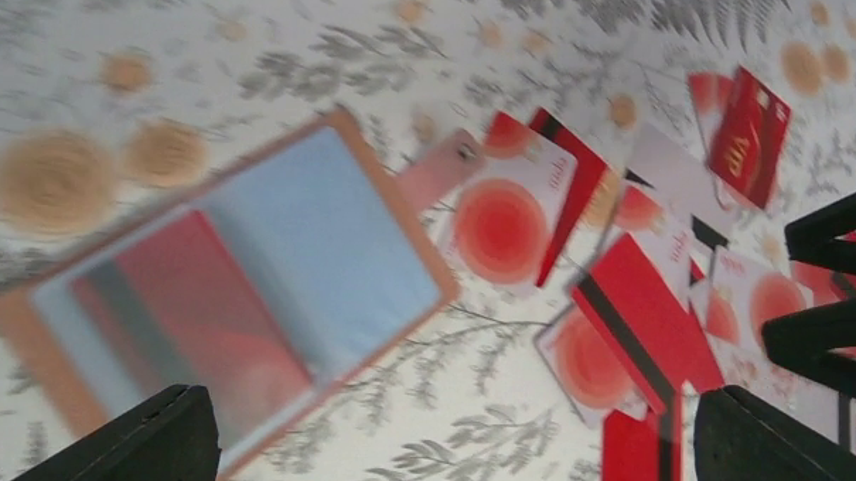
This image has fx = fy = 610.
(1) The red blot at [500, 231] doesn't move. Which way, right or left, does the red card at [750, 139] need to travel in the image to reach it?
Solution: left
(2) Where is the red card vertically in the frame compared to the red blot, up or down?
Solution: up
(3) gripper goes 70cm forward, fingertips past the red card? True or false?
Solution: true
